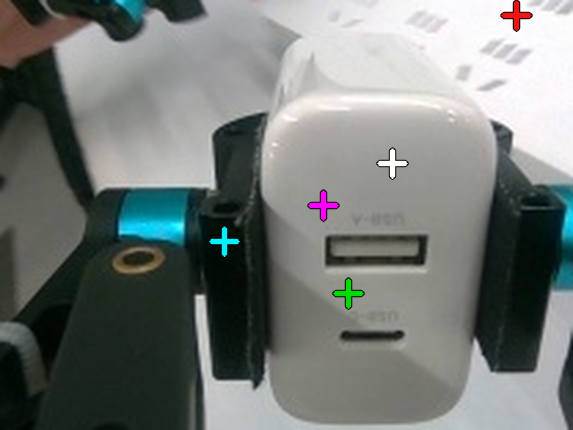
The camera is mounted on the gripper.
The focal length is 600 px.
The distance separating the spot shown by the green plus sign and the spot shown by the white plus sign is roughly 2.2 cm.
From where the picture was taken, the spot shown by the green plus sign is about 9.2 cm away.
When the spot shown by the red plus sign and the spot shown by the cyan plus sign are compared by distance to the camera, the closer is the spot shown by the cyan plus sign.
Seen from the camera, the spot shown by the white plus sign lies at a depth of 8.3 cm.
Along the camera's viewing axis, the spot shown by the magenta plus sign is 8.7 cm out.
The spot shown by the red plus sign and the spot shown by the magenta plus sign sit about 16.3 cm from each other.
